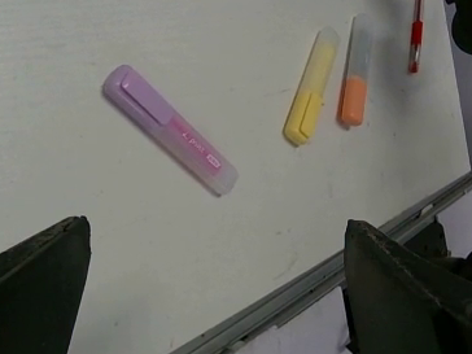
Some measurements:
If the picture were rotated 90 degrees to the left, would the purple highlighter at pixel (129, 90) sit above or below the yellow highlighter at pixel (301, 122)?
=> Below
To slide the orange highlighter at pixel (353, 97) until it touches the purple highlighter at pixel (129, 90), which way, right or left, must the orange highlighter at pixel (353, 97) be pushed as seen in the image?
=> Left
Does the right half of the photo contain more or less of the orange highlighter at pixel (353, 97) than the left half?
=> More
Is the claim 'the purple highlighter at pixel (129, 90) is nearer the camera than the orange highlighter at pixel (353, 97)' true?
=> Yes
